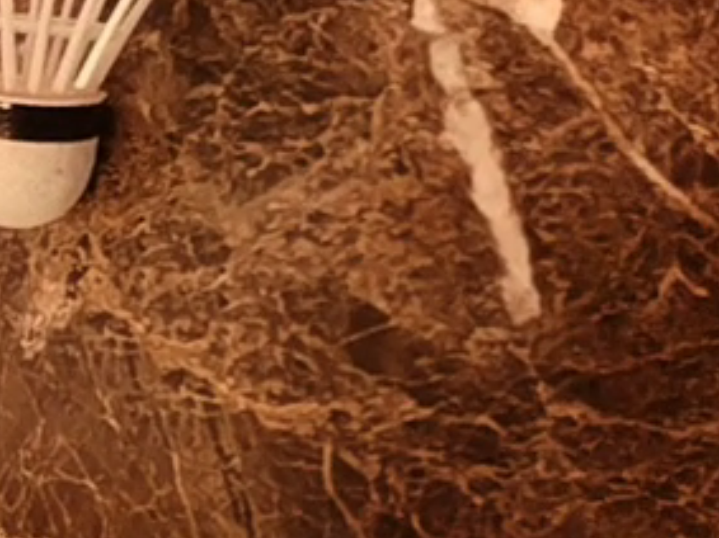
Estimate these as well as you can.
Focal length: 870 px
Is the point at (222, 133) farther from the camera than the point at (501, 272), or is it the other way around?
point at (222, 133)
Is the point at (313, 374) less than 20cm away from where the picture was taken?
yes
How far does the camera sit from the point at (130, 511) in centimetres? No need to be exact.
14
